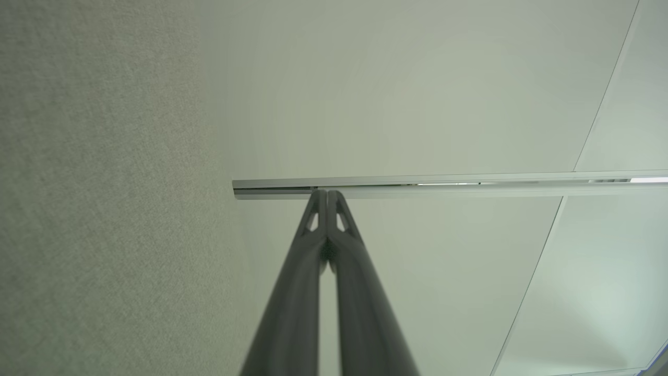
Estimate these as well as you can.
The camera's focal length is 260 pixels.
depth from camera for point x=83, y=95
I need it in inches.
Approximately 6.2 in
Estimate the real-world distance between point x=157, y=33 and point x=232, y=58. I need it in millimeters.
Approximately 395 mm
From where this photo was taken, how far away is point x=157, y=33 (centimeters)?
Approximately 24.2 cm
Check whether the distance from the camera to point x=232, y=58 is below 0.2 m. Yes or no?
No
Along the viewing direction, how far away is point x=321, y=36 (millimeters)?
Approximately 586 mm
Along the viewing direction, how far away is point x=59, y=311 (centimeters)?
Approximately 13.5 cm
